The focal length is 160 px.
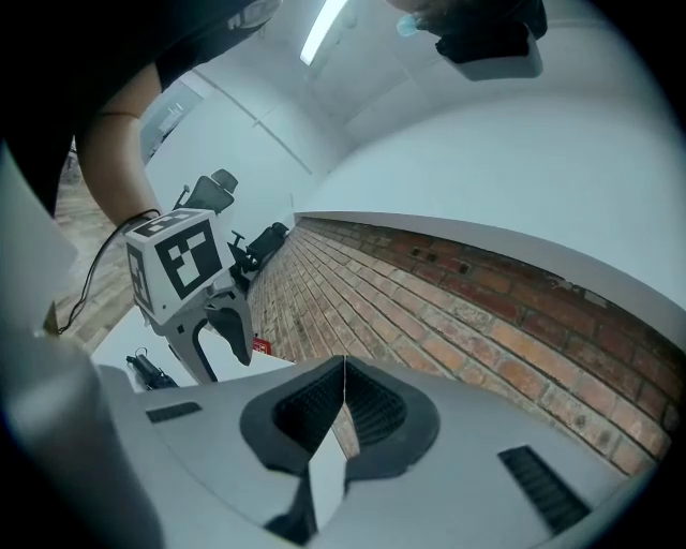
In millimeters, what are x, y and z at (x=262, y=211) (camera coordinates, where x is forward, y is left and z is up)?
(2351, 1340, 1024)

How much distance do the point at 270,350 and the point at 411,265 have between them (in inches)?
33.55

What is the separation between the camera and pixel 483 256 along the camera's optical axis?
1.273 feet

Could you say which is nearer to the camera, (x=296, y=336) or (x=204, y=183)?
(x=296, y=336)

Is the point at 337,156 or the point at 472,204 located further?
the point at 337,156

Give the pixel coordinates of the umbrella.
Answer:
(145, 370)

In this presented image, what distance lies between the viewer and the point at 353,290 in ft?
2.301

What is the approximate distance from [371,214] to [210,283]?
0.698m

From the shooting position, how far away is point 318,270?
102.4 cm

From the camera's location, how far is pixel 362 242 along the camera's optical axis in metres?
0.864

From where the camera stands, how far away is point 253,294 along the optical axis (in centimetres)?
187.3

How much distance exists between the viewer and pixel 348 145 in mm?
2515

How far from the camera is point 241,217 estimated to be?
2239 millimetres

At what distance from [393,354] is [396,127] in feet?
8.463

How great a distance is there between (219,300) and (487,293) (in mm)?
544

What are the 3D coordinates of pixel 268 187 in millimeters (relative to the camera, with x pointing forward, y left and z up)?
(2257, 1220, 1405)

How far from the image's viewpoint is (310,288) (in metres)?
0.960

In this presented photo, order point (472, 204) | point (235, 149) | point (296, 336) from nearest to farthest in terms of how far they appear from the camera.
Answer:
1. point (472, 204)
2. point (296, 336)
3. point (235, 149)
